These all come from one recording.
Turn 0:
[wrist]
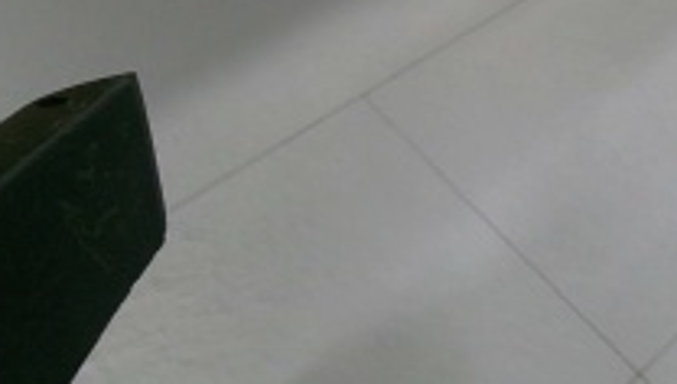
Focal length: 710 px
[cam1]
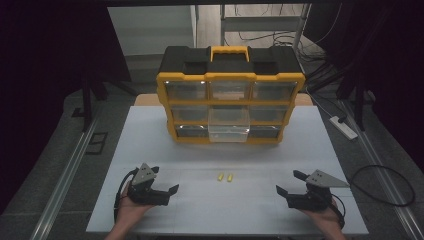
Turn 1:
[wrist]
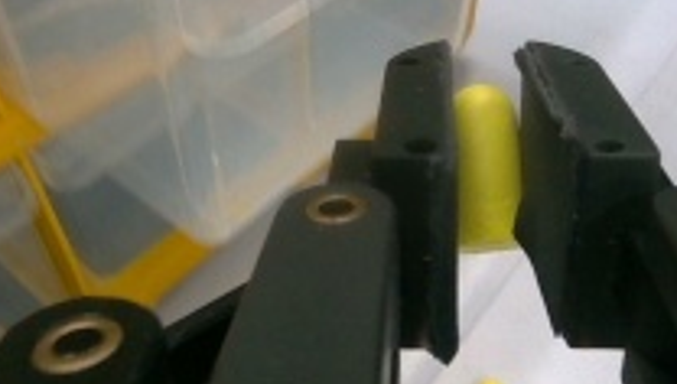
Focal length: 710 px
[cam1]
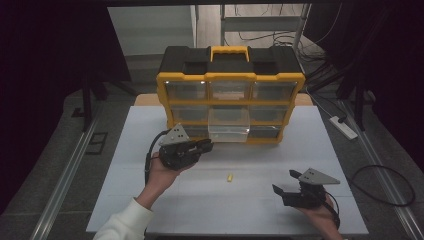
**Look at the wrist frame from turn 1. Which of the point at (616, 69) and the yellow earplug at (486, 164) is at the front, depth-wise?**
yellow earplug at (486, 164)

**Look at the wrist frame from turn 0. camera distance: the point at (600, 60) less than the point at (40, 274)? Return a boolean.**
False

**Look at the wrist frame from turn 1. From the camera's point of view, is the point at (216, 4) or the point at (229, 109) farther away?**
point at (229, 109)

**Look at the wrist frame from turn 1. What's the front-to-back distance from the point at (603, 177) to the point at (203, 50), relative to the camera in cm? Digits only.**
4.7

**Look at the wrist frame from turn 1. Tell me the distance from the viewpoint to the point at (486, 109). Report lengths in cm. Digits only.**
10.6

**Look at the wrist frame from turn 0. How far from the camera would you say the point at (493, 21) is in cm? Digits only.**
19.0

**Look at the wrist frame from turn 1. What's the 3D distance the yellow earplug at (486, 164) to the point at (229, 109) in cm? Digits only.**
6.9

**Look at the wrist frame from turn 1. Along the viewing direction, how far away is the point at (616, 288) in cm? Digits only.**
8.4

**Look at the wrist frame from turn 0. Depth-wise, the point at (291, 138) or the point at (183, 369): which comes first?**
point at (183, 369)

